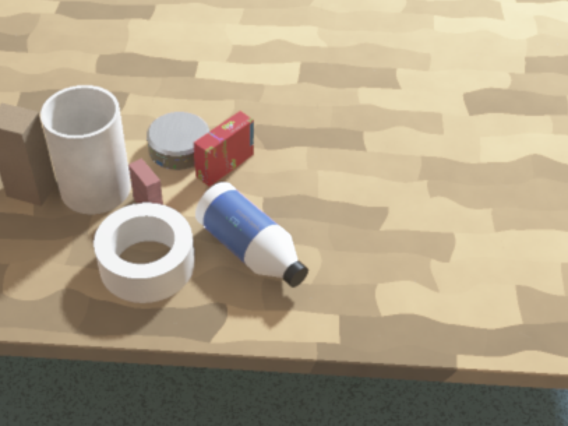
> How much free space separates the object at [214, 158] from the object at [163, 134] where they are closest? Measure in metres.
0.01
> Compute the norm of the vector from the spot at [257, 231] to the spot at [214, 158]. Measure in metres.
0.15
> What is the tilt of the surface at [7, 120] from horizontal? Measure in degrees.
0
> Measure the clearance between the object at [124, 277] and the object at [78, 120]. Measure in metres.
0.05
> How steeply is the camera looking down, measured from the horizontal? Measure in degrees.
48
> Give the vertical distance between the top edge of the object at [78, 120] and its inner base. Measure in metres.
0.13
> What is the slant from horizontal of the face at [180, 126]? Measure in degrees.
0
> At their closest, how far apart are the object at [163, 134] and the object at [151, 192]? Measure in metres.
0.05
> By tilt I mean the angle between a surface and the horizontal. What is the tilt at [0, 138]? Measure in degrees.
90
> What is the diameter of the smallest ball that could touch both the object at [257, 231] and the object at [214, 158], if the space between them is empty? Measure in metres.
0.05
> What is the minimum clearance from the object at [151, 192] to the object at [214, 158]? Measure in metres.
0.07
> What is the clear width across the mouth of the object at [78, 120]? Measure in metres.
0.09
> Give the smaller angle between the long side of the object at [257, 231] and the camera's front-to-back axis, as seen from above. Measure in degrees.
44
